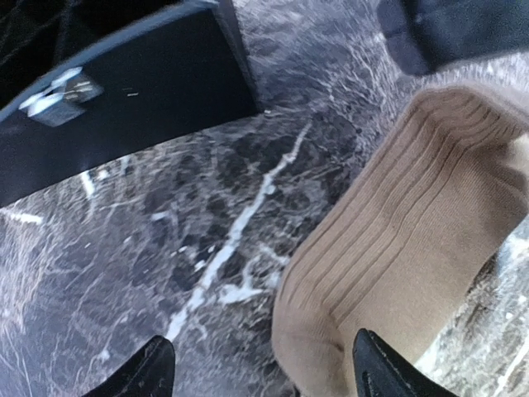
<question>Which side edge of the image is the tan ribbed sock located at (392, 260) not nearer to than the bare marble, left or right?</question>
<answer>left</answer>
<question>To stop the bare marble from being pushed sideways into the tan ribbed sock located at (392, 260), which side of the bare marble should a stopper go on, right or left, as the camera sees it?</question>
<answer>right</answer>
